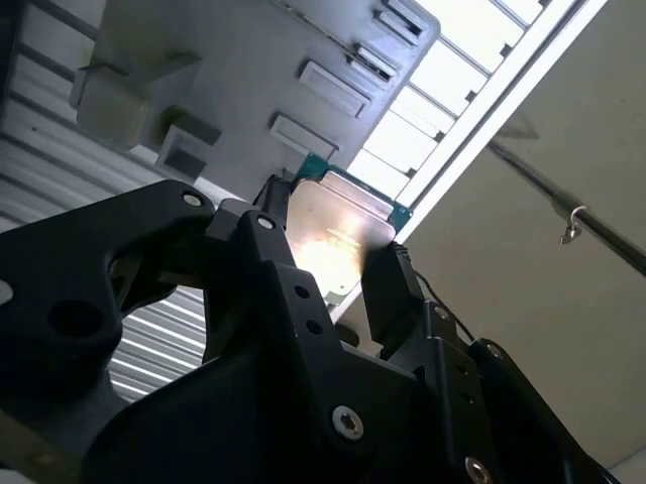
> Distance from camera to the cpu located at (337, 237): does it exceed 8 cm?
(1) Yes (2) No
1
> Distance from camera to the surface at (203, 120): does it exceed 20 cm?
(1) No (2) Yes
2
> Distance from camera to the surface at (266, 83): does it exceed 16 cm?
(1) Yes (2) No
1
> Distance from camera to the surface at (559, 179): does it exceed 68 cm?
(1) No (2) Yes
2
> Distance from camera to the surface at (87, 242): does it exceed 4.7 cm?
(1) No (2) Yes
2
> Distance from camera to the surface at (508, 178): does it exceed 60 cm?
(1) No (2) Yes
2
